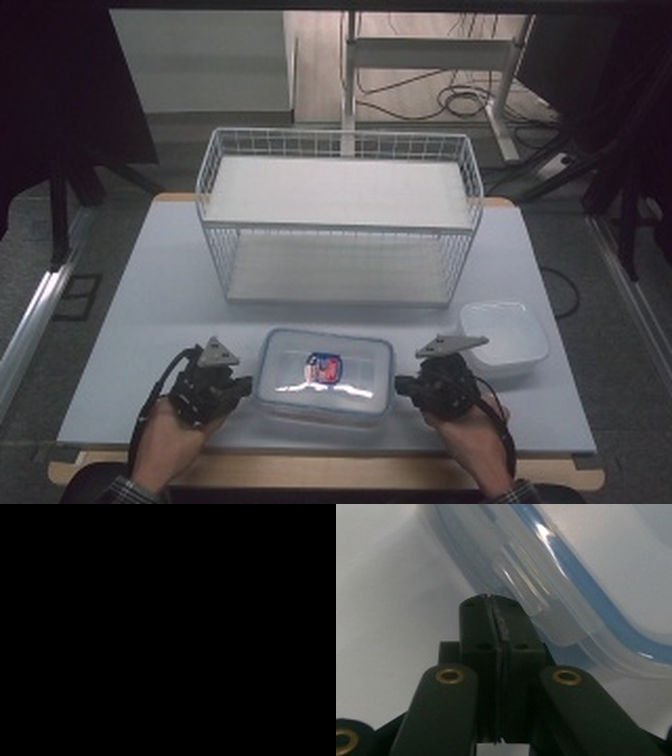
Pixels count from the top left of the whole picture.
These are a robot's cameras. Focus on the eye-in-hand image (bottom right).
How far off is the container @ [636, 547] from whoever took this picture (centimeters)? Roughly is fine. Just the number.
18
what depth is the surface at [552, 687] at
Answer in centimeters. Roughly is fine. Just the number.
8
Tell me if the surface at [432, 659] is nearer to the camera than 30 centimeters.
yep
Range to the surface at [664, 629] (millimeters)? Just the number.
161
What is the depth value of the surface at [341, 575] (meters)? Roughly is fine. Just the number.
0.14
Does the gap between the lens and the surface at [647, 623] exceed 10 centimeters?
yep
